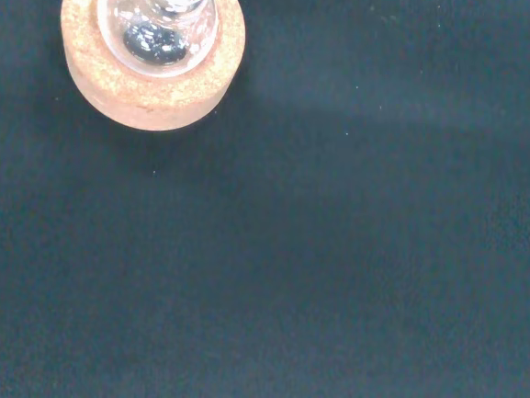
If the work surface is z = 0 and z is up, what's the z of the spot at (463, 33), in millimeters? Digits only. 0
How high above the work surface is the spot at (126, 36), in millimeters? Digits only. 35
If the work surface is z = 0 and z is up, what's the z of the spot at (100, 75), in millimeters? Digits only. 31
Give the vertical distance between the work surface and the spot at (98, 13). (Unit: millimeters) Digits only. 33
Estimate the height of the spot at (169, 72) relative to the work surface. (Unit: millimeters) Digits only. 30
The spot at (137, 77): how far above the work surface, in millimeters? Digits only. 30
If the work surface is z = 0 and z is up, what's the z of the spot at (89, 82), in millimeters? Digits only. 26
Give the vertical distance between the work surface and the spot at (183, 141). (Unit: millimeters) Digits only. 0
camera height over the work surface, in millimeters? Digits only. 251
